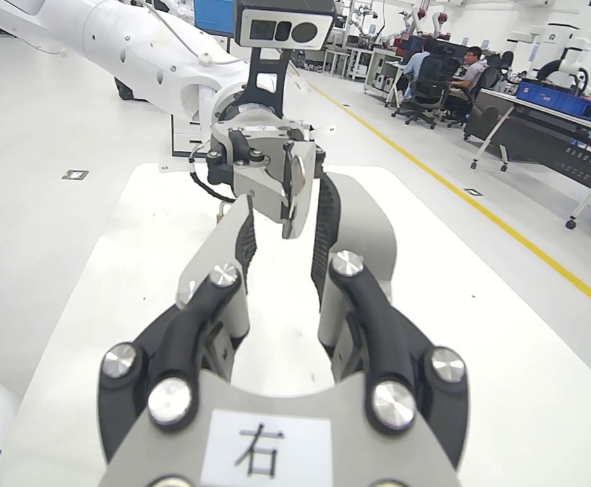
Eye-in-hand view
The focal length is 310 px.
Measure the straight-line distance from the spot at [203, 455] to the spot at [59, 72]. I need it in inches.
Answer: 199.9 in
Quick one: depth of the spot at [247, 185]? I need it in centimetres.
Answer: 20.4 cm
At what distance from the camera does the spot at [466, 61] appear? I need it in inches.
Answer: 164.9 in
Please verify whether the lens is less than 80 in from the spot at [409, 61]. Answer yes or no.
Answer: no
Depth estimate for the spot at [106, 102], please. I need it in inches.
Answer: 106.8 in
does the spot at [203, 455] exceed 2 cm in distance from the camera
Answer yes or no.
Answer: yes
